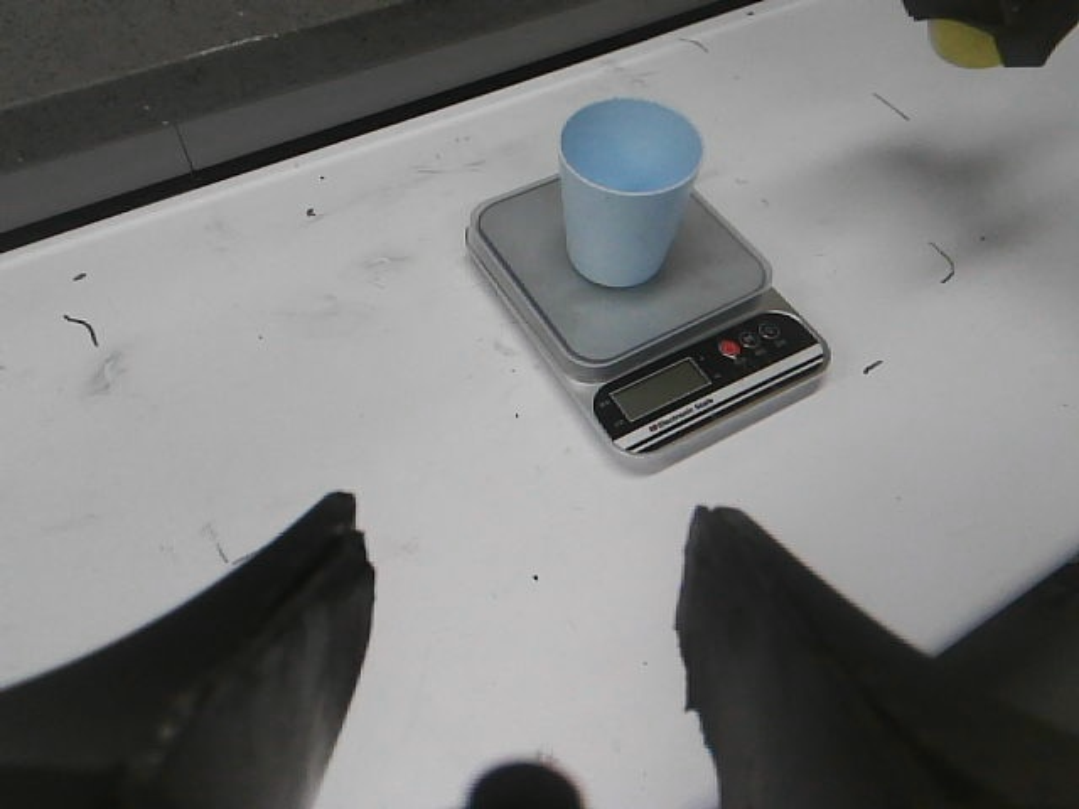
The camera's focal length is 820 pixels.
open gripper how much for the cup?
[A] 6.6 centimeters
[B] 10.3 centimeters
A
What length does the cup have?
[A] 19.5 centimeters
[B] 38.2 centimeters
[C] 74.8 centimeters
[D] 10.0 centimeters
D
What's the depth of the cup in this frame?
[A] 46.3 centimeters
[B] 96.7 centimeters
A
